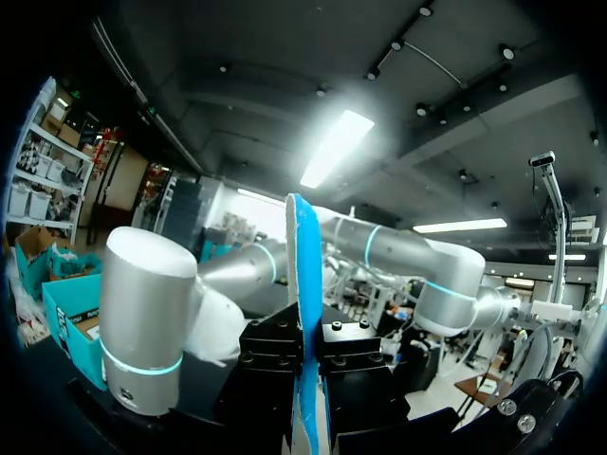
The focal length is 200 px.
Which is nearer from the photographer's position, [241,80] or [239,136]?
[241,80]

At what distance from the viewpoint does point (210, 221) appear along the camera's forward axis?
4495 millimetres

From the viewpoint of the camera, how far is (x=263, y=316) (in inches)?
48.36

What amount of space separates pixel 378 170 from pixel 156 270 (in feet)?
9.762

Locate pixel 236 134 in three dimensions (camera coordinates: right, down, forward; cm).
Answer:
(-137.6, -187.9, 330.0)

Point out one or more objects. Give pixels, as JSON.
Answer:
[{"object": "insole", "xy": [303, 285]}]

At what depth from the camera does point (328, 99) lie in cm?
204.7

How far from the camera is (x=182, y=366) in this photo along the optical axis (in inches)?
17.03

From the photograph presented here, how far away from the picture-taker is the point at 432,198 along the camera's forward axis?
122.14 inches

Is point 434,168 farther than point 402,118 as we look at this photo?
Yes

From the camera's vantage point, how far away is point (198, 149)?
3.471m

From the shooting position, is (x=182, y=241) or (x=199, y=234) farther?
(x=199, y=234)

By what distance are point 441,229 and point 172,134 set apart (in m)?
5.653

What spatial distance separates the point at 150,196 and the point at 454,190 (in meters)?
5.351

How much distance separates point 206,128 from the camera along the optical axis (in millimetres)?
3431

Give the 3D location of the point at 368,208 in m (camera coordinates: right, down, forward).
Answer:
(1.393, -0.587, 4.549)

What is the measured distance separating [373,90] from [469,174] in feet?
6.119

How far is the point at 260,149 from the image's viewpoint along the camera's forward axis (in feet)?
11.885
